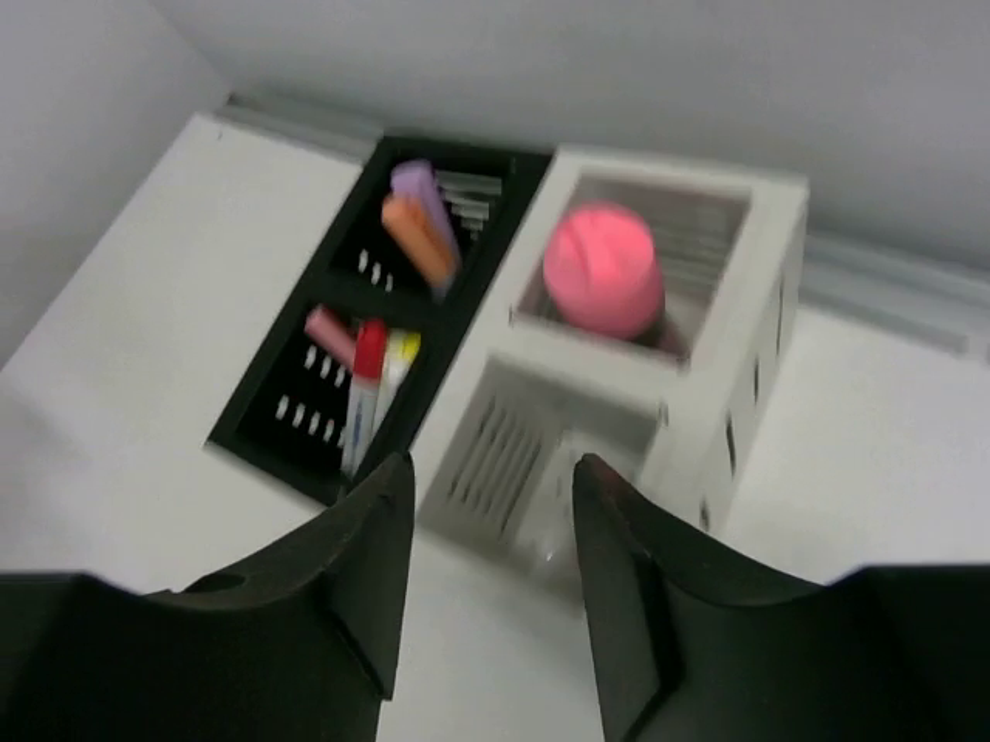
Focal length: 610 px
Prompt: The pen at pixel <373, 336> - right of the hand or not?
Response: no

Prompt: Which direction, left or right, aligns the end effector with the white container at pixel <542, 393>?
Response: right

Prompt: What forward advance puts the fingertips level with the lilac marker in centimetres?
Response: 19.9 cm

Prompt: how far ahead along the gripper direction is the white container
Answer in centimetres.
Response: 9.1 cm

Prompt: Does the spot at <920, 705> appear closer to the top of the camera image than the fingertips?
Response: no

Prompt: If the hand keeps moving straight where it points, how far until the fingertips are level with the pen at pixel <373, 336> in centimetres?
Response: 11.6 cm

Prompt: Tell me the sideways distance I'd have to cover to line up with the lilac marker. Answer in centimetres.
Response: left by 4.2 cm

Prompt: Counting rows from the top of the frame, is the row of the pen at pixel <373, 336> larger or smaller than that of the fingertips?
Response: smaller

